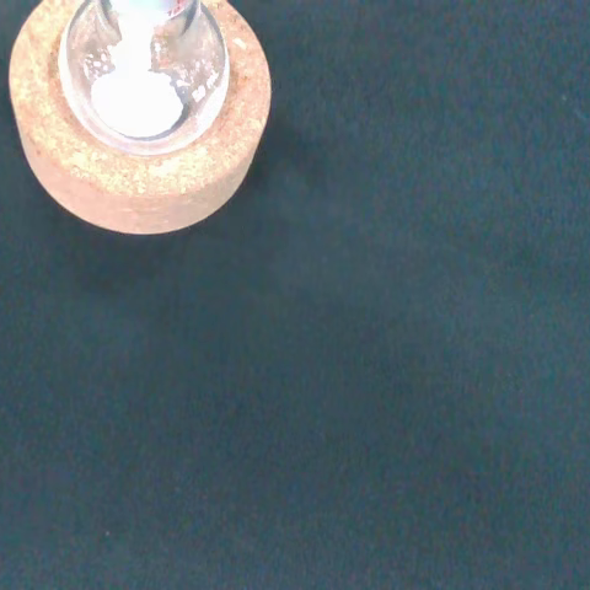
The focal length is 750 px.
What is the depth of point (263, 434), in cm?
23.1
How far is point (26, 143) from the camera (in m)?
0.23
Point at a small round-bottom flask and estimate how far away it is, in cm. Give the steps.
Pixel: (143, 64)
Edge pixels: (60, 78), (228, 78)
Size in the image = 228 - 60 = 168 px
Real size ≈ 4.9 cm
Distance = focal length · real size / size in the image = 750 · 4.9 / 168 = 21.9 cm
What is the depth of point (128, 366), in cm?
23.1
